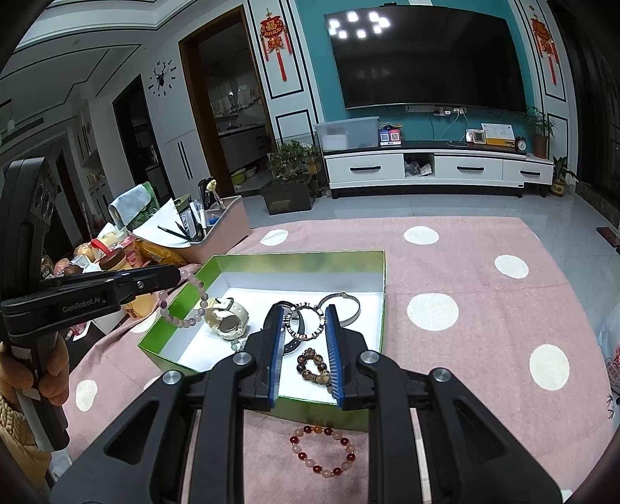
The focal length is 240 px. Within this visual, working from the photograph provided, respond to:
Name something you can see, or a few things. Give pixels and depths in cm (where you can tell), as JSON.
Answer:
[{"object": "cloth", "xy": [465, 330], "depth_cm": 24.0}, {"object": "silver bangle", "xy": [350, 306]}, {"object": "cream watch", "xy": [227, 317]}, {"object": "black-and-silver bracelet", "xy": [305, 321]}, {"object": "pale pink bead bracelet", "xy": [186, 306]}, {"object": "brown bead bracelet", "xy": [314, 366]}]

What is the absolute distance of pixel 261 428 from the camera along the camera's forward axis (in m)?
0.196

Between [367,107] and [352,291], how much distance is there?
1.900 metres

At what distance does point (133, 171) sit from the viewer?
9.653 feet

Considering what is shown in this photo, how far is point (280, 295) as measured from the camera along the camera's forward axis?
1.230 feet

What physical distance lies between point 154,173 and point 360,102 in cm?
340.3

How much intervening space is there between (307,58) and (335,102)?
19.25 inches

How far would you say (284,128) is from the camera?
198.5 cm

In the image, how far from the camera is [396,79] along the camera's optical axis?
1435 millimetres

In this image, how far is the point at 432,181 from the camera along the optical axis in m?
1.572

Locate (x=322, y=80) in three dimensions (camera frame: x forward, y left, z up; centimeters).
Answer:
(165.2, -13.2, 145.7)

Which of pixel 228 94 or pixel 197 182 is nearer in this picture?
pixel 197 182

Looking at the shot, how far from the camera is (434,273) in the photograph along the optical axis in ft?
1.112

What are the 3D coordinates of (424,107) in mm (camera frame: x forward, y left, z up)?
(1524, -972, 1184)

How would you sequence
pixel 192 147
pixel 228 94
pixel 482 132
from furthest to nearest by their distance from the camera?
pixel 228 94 > pixel 192 147 > pixel 482 132

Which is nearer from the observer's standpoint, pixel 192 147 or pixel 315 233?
pixel 315 233

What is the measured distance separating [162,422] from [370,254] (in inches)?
11.51

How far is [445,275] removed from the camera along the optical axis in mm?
331
